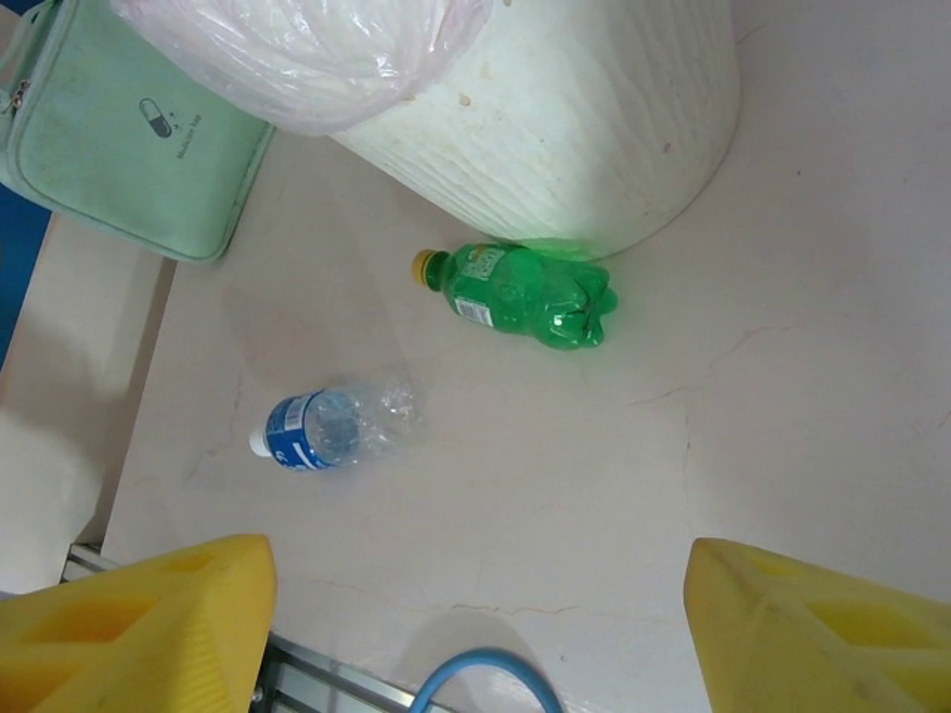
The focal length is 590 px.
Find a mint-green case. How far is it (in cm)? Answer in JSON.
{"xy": [113, 141], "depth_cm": 57.4}
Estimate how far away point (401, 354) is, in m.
0.499
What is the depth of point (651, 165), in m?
0.334
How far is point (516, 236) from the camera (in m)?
0.387
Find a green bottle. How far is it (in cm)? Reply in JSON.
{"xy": [507, 288], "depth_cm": 38.4}
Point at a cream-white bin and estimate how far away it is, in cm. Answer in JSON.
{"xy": [580, 125], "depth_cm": 28.1}
